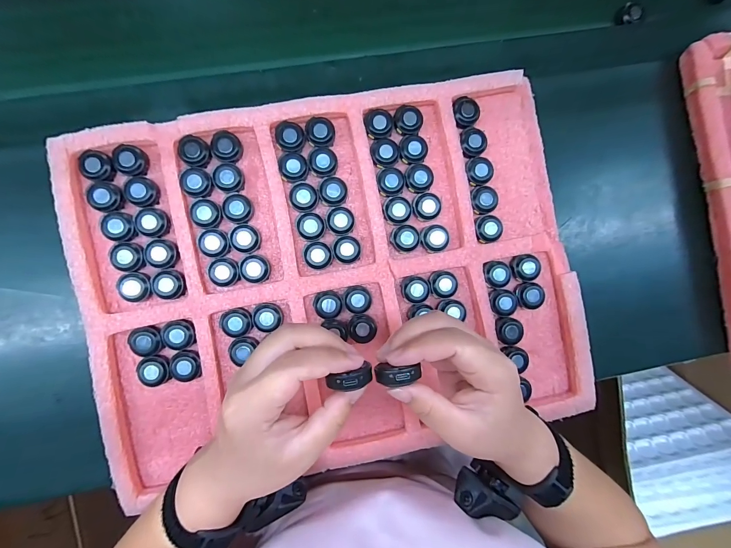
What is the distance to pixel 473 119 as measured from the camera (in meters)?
0.34

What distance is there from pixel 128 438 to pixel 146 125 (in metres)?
0.31

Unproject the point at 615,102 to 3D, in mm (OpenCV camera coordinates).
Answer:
(290, -199, 378)

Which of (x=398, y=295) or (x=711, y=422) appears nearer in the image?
(x=398, y=295)

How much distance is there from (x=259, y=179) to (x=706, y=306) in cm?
54.5

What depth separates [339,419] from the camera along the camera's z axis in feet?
0.65

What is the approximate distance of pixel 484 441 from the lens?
209 mm

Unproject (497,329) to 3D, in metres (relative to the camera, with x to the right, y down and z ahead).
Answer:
(0.142, 0.059, 0.349)

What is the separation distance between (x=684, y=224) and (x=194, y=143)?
0.57m

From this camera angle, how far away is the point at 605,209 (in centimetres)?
38.8

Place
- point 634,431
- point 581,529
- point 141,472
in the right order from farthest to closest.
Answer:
point 634,431, point 141,472, point 581,529

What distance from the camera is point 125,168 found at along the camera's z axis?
31.5 centimetres

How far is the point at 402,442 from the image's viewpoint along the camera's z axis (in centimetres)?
33.5

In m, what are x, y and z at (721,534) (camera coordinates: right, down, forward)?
(0.849, 0.623, 0.776)

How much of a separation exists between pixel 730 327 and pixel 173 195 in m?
0.64

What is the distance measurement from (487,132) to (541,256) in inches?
5.94

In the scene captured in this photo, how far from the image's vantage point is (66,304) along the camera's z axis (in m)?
0.33

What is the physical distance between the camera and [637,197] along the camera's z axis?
0.39m

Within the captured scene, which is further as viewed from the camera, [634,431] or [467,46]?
[634,431]

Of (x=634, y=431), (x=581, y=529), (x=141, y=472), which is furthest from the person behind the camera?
(x=634, y=431)

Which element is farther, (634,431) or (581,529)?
(634,431)

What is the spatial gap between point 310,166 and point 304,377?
226 millimetres

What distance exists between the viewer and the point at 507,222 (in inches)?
14.18
